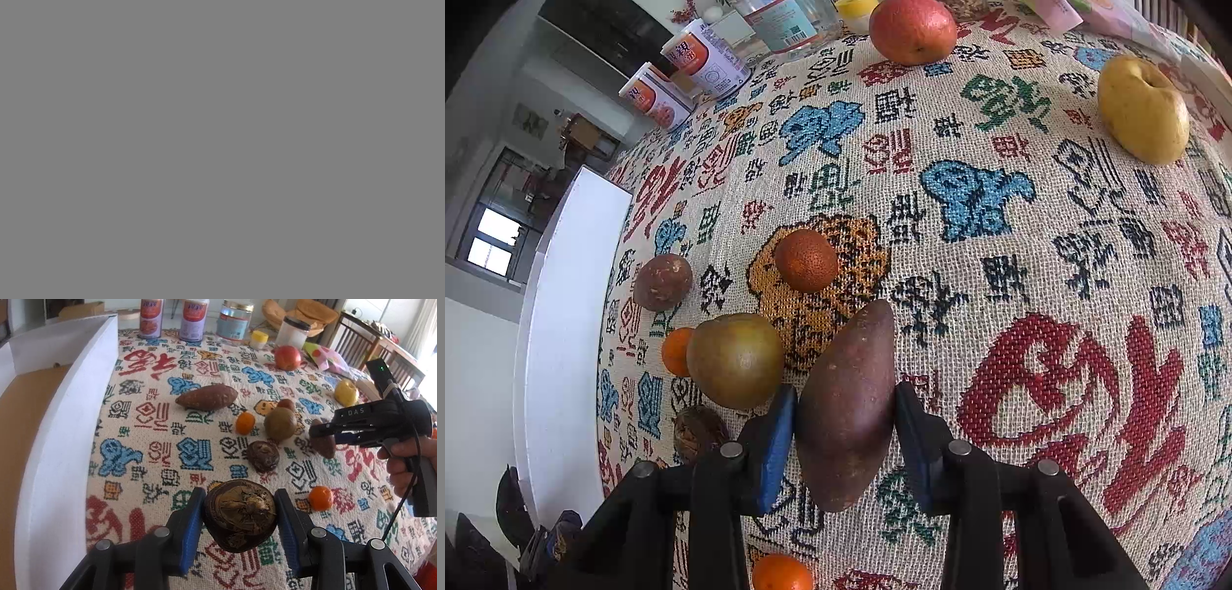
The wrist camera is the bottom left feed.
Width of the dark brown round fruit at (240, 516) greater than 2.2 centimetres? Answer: Yes
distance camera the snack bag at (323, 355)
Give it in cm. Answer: ~54.7 centimetres
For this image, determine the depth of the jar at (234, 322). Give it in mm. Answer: ~472 millimetres
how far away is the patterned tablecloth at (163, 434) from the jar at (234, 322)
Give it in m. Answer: ~0.382 metres
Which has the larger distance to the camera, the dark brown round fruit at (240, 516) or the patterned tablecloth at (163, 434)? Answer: The patterned tablecloth
